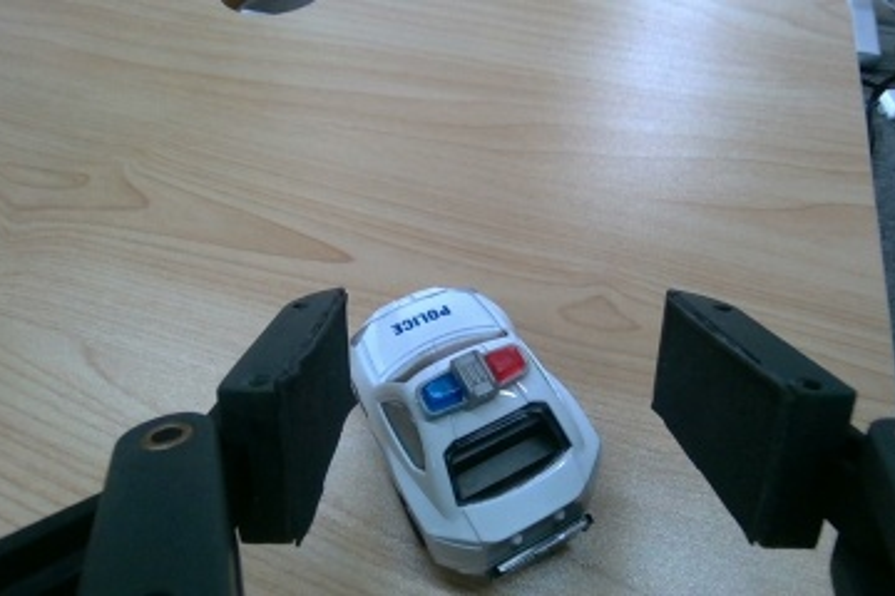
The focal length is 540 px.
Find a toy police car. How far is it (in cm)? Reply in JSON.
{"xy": [471, 430], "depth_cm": 9.8}
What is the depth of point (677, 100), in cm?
19.8
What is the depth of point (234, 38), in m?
0.222
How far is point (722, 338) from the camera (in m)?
0.080
